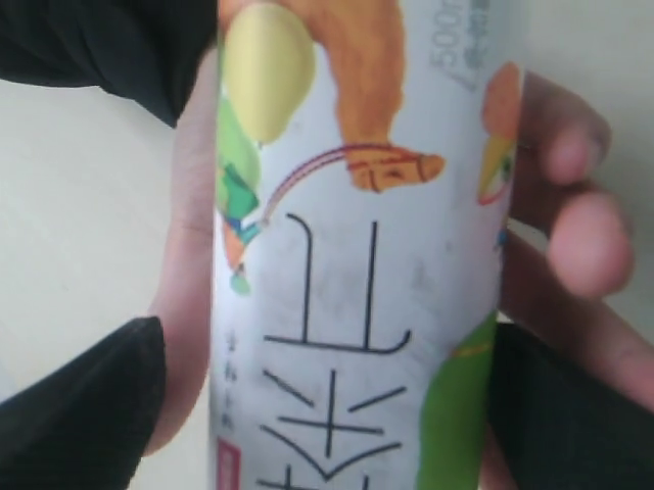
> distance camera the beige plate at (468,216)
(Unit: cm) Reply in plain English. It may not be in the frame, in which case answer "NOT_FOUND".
NOT_FOUND
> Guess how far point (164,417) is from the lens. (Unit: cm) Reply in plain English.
The image puts point (164,417) at a depth of 11.9 centimeters.
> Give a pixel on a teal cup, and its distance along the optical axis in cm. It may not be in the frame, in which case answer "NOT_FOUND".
NOT_FOUND
